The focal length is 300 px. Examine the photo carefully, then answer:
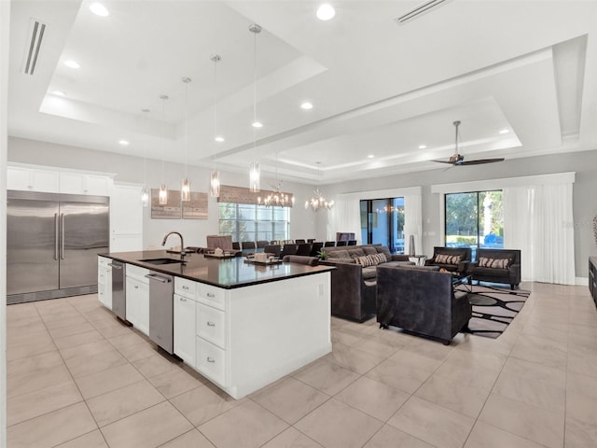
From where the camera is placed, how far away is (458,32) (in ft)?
8.39

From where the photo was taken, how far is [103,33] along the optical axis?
3.08 metres

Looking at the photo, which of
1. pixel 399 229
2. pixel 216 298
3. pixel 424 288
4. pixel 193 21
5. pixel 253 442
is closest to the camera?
pixel 253 442

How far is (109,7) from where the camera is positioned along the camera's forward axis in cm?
272

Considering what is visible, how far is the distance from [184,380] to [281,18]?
321cm

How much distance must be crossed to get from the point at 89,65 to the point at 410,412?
5.03 metres

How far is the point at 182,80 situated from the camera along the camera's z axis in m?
4.04

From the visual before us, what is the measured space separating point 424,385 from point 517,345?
1.63 metres

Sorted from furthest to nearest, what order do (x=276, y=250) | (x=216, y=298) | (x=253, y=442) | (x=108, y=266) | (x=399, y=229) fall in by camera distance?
(x=399, y=229) → (x=276, y=250) → (x=108, y=266) → (x=216, y=298) → (x=253, y=442)

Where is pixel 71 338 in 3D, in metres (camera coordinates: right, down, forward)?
(-2.76, 1.39, 3.62)

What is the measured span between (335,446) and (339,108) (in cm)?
393

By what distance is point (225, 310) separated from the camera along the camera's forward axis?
232 cm

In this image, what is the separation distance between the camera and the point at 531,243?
715 cm

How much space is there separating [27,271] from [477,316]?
296 inches

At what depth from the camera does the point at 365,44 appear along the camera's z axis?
9.09ft

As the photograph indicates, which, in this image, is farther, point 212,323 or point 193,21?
point 193,21

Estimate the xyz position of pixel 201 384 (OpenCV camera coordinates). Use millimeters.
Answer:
(-842, 1381, 2568)

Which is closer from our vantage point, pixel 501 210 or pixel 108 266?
pixel 108 266

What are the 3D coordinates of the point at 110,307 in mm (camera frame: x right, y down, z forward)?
(-2828, 1256, 4477)

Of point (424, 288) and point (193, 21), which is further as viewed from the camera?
point (424, 288)

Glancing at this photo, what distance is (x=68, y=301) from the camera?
5371 mm

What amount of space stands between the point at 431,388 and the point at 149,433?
2.16 m

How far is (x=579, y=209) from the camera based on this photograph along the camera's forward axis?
6.61 metres
